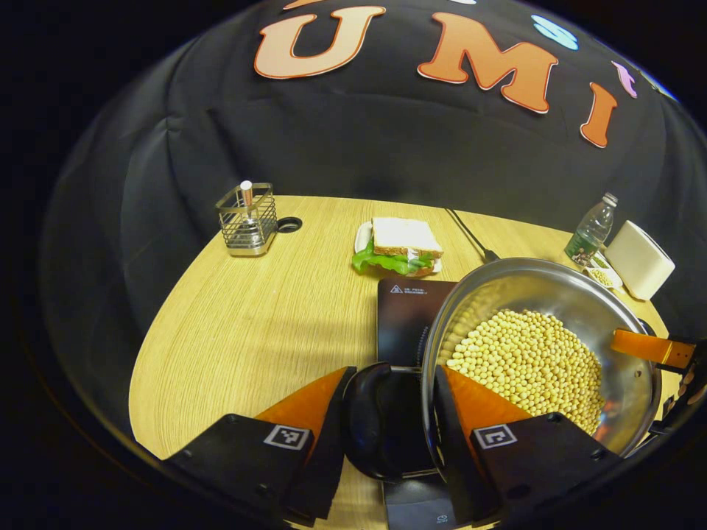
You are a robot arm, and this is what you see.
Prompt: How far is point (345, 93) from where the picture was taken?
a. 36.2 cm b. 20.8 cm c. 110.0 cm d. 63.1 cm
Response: a

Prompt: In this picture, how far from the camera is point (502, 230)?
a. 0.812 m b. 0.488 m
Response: b

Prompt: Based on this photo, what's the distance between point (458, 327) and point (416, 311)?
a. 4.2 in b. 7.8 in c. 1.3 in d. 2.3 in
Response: d

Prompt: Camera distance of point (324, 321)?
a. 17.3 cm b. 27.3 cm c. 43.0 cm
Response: b

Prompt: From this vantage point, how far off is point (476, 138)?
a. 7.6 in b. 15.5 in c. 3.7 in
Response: b

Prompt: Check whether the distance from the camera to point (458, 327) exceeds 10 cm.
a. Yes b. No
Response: a

